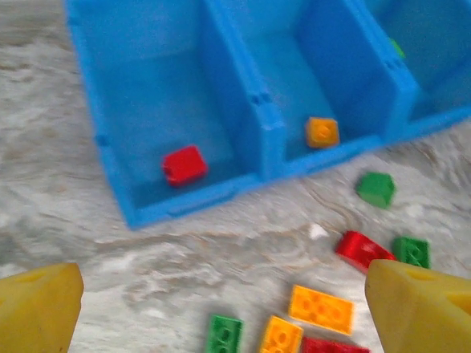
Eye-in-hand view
Input: teleop check: sideways distance from claw to the green brick at (375, 188)? I need it in inches. Round it.
Output: right 7
Input: Find the depth of the green brick at (375, 188). I need it in inches. Round it. Digits only.
Output: 15
Input: How far away along the pointing direction is the red lego at (184, 166) from the gripper fingertips? I need it in inches. Round it. Digits only.
Output: 9
Input: How far forward along the gripper's axis does the blue tray at (218, 62) sit relative to the gripper's fingertips? I need it in inches. Round it. Digits only.
Output: 12
Input: to reach the red lego at (184, 166) do the jaws go right? (yes/no)
Output: no
